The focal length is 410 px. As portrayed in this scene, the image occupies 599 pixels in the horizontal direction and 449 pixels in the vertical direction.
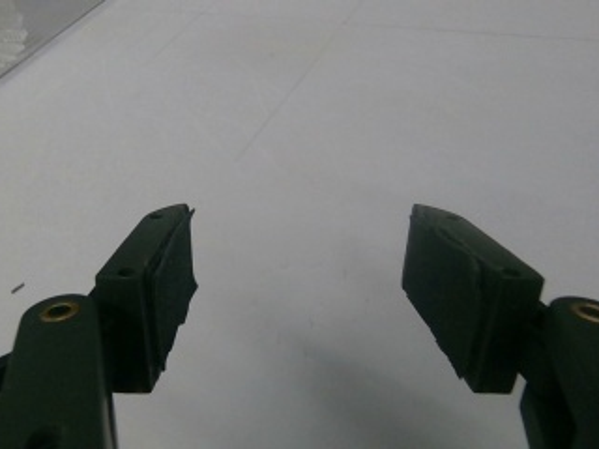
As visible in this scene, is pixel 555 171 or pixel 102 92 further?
pixel 102 92

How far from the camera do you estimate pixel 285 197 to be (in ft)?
0.598

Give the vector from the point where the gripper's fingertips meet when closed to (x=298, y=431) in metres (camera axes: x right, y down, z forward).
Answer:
(0.000, 0.056, 0.011)

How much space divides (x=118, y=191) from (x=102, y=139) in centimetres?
5.1

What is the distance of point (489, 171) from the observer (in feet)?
0.579

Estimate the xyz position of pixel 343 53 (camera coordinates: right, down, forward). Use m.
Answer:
(0.026, -0.103, 0.247)

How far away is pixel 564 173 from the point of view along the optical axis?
17.2cm

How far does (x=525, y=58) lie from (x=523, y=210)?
0.343 ft

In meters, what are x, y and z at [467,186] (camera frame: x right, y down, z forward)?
(0.068, -0.016, 0.173)

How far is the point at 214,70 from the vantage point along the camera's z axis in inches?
10.14

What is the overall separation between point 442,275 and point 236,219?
0.109m

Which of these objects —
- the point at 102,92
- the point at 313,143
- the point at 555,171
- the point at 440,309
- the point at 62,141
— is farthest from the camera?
the point at 102,92

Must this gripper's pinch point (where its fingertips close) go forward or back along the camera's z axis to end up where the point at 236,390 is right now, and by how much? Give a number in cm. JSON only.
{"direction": "forward", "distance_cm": 2.1}

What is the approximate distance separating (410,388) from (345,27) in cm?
22.6

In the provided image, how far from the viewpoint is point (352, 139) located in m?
0.199

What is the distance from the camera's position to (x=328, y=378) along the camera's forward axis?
0.132 m

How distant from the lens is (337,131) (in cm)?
20.4

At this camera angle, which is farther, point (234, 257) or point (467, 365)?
point (234, 257)

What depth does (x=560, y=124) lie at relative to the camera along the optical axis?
0.188 m

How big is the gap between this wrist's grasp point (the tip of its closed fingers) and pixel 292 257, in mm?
50

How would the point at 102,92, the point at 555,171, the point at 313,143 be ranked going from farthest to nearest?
the point at 102,92 > the point at 313,143 > the point at 555,171

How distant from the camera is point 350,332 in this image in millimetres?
141

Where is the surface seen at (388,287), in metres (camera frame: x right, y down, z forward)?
(0.032, 0.023, 0.149)

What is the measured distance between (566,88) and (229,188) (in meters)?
0.166

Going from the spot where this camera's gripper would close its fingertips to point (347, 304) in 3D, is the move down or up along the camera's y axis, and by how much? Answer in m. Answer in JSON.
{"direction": "down", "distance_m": 0.022}

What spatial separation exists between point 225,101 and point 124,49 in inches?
4.89

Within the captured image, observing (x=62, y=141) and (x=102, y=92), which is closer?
(x=62, y=141)
